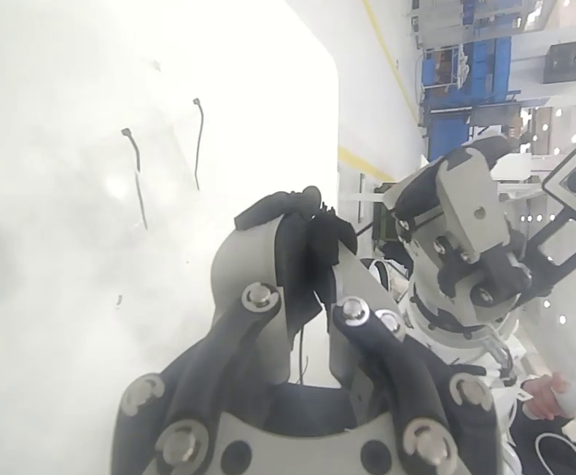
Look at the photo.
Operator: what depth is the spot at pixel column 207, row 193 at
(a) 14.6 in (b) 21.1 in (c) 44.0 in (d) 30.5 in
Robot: a
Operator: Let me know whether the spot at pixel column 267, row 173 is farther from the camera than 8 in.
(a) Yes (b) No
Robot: a
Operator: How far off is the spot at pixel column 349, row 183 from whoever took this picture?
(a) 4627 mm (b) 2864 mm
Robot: b
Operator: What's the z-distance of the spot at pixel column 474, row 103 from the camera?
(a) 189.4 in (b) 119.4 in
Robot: a
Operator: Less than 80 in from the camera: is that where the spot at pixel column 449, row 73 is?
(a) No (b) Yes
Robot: a
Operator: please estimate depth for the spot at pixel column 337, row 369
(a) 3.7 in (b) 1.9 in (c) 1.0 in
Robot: a
